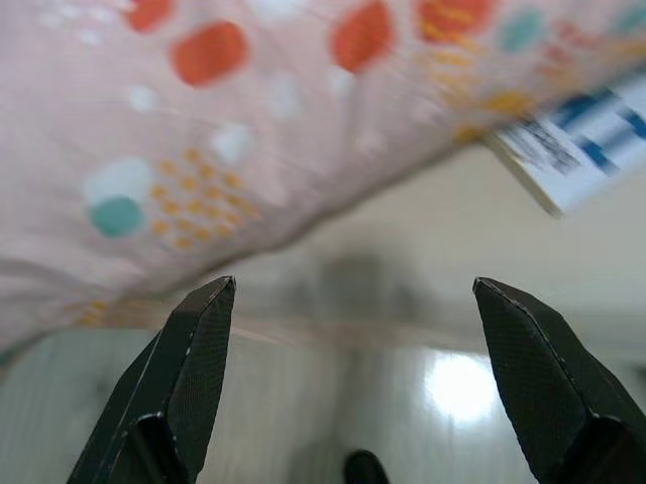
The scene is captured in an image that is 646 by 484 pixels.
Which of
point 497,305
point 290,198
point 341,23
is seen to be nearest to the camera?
point 497,305

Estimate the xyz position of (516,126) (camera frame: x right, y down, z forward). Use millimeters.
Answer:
(134, -77, 283)

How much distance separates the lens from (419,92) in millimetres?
220

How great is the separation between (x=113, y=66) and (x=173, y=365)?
16.3cm

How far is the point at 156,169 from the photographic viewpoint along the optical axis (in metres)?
0.203

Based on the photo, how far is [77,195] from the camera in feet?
0.646

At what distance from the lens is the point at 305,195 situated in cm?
25.5

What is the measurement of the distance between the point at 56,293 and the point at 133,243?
0.058 m

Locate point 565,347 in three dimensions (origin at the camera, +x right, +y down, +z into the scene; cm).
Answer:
(4.7, 2.1, 7.8)

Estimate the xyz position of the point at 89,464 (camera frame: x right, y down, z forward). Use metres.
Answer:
(-0.035, 0.034, 0.061)

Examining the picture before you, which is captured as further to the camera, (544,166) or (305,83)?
(544,166)

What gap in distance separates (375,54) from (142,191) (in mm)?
134

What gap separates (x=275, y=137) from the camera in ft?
0.693

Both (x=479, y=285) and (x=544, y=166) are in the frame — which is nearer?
(x=479, y=285)

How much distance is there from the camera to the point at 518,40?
20.7cm

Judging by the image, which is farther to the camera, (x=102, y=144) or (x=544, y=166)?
(x=544, y=166)

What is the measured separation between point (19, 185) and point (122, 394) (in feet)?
0.542

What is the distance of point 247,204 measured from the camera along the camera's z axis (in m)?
0.239

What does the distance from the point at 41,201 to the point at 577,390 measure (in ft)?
0.722

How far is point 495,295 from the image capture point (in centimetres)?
10.4

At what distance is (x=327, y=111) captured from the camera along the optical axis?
0.687 feet

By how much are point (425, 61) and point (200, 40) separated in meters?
0.109

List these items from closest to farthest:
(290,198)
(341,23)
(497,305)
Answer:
(497,305), (341,23), (290,198)
